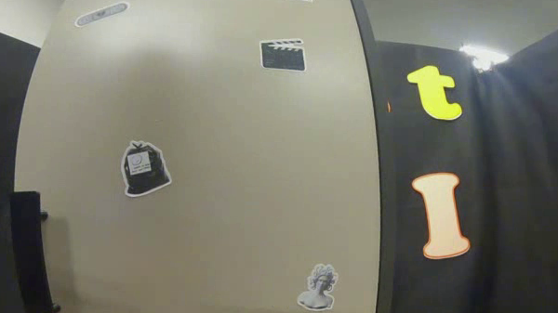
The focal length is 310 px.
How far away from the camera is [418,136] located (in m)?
0.914

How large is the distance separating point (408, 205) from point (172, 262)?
76.4 cm

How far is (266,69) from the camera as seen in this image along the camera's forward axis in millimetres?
285

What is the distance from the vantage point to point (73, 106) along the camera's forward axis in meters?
0.238

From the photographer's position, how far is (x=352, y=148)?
278mm

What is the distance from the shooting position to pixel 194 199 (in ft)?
0.790

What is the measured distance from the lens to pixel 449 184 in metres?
0.841

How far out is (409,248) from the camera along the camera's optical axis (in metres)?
0.765

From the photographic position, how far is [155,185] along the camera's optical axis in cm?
23.7

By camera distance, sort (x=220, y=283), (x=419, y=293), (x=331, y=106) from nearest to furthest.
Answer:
(x=220, y=283), (x=331, y=106), (x=419, y=293)

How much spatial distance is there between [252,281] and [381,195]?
152 mm

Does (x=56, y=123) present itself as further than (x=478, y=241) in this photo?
No

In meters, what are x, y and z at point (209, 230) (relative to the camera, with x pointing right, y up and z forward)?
(-0.058, -0.070, 0.237)

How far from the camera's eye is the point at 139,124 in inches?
9.74

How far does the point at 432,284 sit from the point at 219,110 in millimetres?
824

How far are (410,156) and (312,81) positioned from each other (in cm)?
71.0

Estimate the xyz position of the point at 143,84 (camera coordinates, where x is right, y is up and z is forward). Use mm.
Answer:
(-125, 83, 258)

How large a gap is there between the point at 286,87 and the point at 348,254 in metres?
0.187

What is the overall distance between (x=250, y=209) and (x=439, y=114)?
947 millimetres

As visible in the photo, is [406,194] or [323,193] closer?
[323,193]

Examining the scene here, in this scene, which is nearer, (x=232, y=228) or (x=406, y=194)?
(x=232, y=228)

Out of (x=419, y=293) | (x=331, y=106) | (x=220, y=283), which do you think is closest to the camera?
(x=220, y=283)

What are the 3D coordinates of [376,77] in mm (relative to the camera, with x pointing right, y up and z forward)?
(105, 102, 306)
